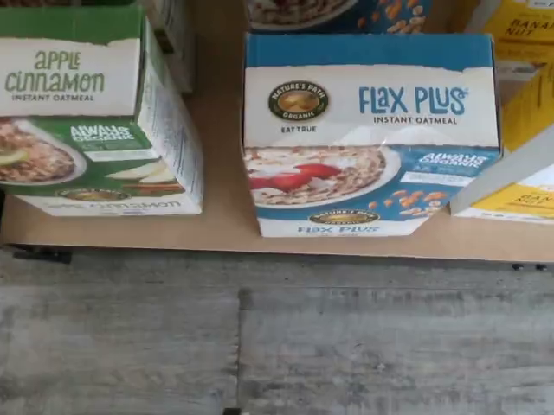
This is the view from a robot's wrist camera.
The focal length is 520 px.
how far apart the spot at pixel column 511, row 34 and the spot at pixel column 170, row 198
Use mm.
roughly 278 mm
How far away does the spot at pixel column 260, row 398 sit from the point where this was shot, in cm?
I'd estimate 49.5 cm.
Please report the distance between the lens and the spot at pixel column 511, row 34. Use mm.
Roughly 386 mm.
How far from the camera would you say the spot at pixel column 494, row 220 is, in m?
Around 0.445 m.
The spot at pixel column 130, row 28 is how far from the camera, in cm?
26.5 cm or so.
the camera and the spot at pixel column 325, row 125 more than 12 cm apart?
yep
